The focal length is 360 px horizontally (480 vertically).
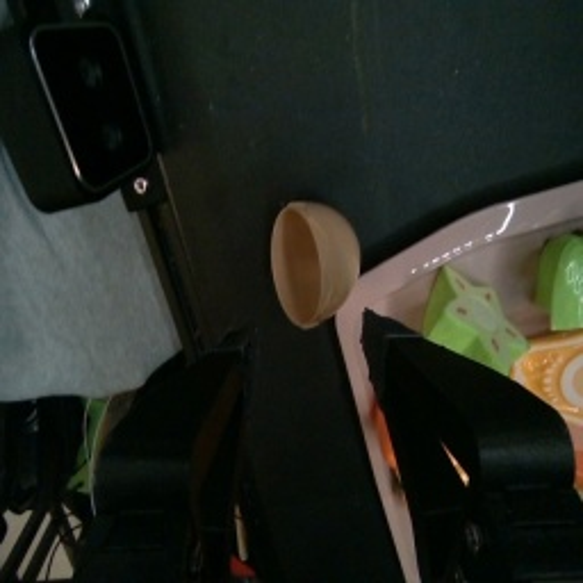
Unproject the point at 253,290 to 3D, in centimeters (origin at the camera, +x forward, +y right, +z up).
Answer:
(20.5, -2.3, 0.0)

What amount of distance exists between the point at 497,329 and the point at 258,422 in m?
0.147

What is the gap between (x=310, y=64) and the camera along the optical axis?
0.167 metres

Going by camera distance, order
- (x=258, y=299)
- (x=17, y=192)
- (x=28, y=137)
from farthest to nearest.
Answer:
(x=17, y=192)
(x=258, y=299)
(x=28, y=137)

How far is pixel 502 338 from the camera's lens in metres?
0.166

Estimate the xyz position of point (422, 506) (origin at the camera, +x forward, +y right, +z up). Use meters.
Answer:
(0.101, 0.037, -0.046)

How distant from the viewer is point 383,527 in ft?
0.872

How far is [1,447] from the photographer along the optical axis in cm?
92.0

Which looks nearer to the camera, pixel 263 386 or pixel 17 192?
pixel 263 386

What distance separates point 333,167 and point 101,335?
31.5cm

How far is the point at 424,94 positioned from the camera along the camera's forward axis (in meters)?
0.169

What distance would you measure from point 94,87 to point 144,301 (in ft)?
0.833

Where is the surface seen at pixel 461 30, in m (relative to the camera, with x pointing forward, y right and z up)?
(0.161, 0.076, 0.088)

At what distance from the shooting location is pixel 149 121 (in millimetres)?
176

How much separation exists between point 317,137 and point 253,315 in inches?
3.27

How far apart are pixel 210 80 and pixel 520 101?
0.148 metres

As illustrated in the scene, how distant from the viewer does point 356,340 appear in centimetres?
20.0

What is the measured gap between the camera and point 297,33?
0.163 m

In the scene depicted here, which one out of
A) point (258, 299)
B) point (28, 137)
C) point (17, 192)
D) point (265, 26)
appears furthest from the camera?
point (17, 192)

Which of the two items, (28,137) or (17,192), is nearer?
(28,137)

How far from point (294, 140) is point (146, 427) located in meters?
0.131

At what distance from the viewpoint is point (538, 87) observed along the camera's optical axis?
0.550ft

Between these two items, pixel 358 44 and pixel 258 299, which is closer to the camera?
pixel 358 44
